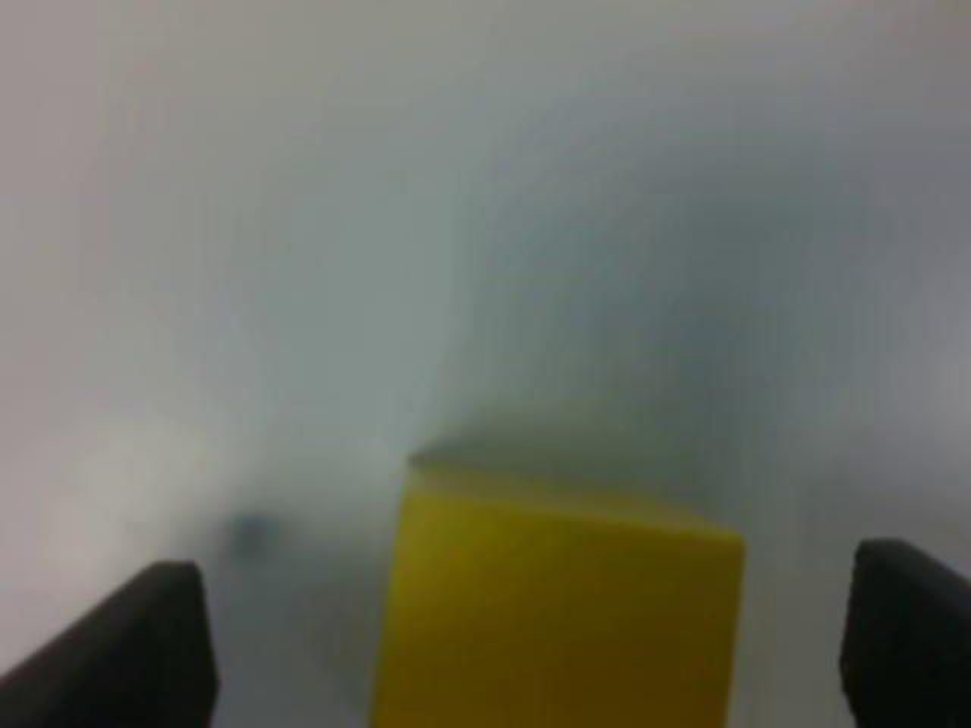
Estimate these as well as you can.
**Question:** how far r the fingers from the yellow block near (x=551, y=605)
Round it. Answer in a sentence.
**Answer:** Measured at the fingertips, my distance to the yellow block near (x=551, y=605) is 2 centimetres.

